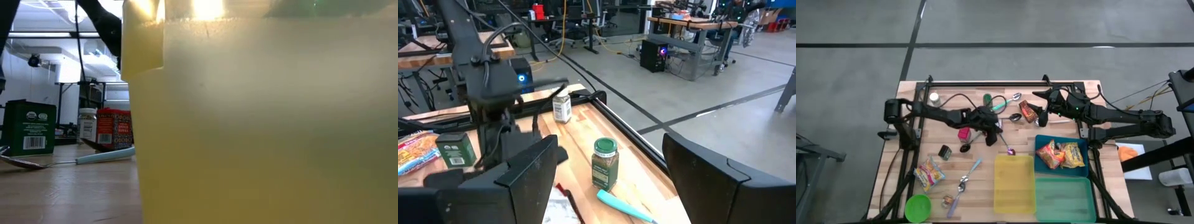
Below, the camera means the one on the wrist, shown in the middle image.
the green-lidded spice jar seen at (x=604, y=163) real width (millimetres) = 53
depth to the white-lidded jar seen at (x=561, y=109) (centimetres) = 61.2
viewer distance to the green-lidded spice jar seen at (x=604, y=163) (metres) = 0.379
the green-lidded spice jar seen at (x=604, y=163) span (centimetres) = 11.2
